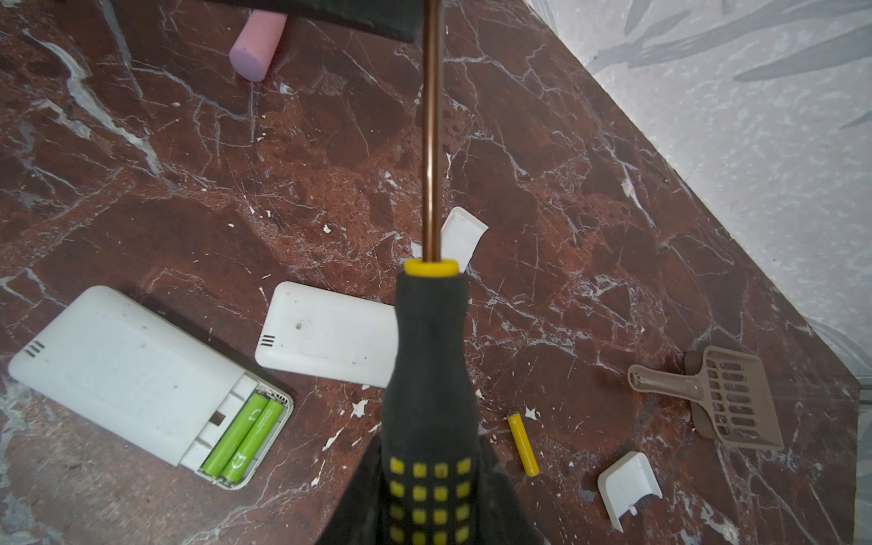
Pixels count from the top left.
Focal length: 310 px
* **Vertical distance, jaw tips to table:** 0.134 m
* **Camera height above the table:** 0.233 m
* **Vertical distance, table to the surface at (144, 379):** 0.019 m
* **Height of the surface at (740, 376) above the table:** 0.016 m
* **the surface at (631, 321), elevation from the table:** 0.000 m
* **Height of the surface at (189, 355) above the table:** 0.018 m
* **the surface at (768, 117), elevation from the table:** 0.084 m
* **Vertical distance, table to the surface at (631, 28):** 0.046 m
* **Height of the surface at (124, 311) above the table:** 0.017 m
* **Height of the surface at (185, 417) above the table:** 0.018 m
